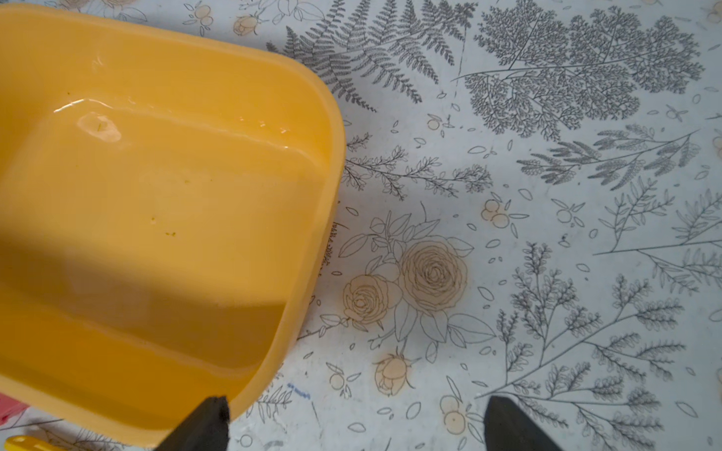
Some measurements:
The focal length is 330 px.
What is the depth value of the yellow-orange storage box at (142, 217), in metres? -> The camera is 0.213 metres from the yellow-orange storage box at (142, 217).
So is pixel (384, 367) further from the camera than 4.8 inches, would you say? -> yes
